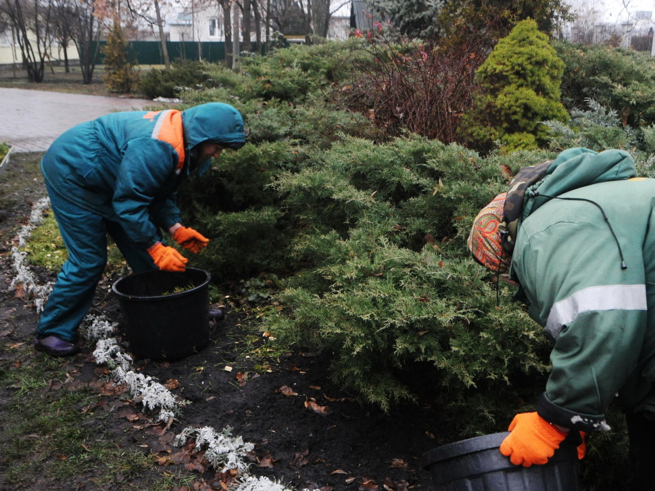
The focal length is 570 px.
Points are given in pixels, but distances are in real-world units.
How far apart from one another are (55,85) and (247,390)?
26667mm

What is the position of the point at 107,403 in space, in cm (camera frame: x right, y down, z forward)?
(-133, 95, 345)

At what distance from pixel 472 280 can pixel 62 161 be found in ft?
8.70

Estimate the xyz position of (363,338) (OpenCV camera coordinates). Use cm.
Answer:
(17, 45, 276)

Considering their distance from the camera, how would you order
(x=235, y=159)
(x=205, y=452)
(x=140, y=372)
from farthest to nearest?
(x=235, y=159), (x=140, y=372), (x=205, y=452)

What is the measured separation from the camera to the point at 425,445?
2.97 m

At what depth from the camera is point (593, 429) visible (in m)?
1.65

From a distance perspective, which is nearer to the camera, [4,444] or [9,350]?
[4,444]

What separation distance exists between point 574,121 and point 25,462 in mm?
5158

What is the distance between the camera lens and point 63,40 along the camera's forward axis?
3008 cm

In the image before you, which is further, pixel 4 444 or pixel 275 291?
pixel 275 291

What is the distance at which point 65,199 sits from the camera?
12.2ft

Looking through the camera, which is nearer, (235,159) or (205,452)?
(205,452)

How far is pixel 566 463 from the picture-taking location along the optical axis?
180 centimetres

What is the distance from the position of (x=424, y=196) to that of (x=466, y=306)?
4.04 ft

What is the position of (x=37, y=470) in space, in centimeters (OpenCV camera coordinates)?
(-145, 112, 286)

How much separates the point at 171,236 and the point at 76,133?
100 cm

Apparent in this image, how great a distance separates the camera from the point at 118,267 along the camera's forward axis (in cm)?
538

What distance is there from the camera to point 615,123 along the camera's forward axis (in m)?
5.52

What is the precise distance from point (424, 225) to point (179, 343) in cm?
179

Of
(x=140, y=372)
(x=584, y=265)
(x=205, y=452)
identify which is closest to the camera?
(x=584, y=265)

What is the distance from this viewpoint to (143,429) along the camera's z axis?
320 centimetres

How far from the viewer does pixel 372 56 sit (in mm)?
8269
